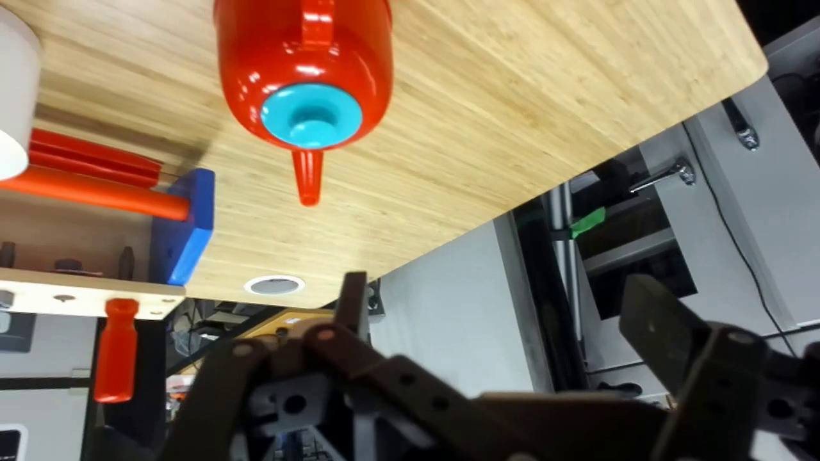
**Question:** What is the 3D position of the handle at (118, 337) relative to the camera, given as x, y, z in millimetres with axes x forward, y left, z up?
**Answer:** [382, 237, -85]

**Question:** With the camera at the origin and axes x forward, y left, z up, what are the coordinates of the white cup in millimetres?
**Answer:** [277, 228, 107]

